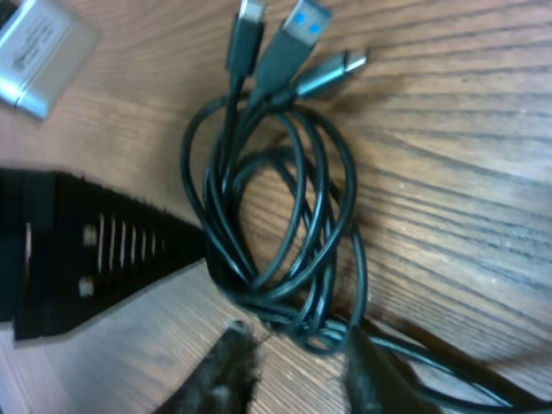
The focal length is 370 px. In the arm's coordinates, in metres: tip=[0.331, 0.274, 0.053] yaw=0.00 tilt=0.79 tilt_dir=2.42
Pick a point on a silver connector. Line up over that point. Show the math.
Silver connector: at (309, 18)
Where the gripper would land: (403, 303)
Error right in the image ≈ -0.021 m
Error up in the image ≈ 0.107 m
Image right, in the arm's axes = (cos(yaw), sin(yaw)) = (cos(0.00), sin(0.00)) = (1.000, 0.000)
Image up, in the arm's axes = (-sin(yaw), cos(yaw)) = (0.000, 1.000)
Move = error right · image right + error up · image up = -0.021 · (1.000, 0.000) + 0.107 · (0.000, 1.000) = (-0.021, 0.107) m
New position = tip + move = (0.331, 0.274) + (-0.021, 0.107) = (0.310, 0.381) m
Distance to move = √((-0.021)² + 0.107²) = 0.109 m
Lined up before moving (within 0.02 m)? 0.109 ≥ 0.02, so no
